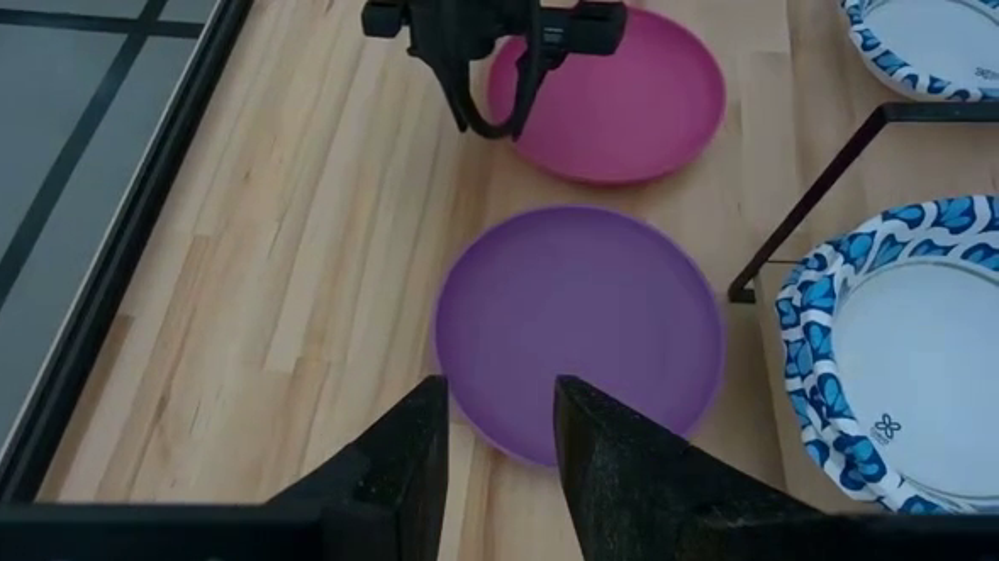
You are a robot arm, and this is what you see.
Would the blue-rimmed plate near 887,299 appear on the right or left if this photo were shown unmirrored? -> Right
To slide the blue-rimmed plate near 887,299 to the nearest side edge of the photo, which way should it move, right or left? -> Right
